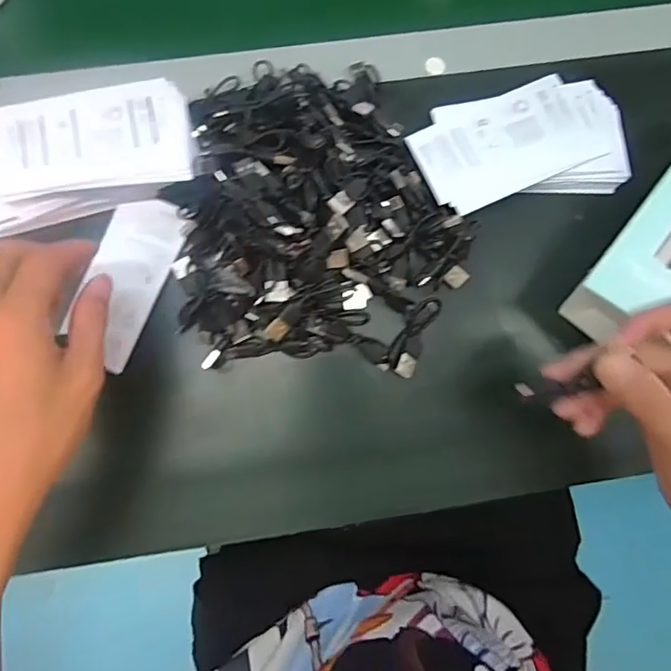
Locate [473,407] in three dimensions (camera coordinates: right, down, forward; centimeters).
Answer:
(17.8, 8.7, 73.7)

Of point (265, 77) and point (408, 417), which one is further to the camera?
point (408, 417)

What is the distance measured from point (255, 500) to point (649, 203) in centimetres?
61.1

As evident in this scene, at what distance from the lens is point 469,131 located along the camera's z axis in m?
0.37

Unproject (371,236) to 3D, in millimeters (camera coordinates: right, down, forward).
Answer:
(23, -68, 361)

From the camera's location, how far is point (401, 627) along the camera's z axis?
0.37m

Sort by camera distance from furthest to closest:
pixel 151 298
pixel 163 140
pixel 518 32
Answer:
pixel 518 32, pixel 151 298, pixel 163 140

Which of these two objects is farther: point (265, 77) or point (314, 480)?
point (314, 480)

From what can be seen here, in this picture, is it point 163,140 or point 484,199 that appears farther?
point 484,199

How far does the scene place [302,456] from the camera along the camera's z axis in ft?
2.59

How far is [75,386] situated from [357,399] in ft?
1.79

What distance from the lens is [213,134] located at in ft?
1.22

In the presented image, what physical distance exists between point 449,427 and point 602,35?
1.624 feet

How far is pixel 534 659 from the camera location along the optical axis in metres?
0.46

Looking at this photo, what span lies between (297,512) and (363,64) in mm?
593

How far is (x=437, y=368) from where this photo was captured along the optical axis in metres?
0.75

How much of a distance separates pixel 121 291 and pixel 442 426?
503 millimetres

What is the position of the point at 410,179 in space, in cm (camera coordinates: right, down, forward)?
(5.2, -11.0, 37.2)

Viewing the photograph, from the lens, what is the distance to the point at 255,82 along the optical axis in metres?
0.38

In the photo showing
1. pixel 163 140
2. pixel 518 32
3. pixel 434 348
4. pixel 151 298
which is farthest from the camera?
pixel 434 348

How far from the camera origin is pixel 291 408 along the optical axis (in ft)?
2.58

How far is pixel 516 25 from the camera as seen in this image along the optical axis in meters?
0.42

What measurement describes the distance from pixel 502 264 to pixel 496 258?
1.0 centimetres
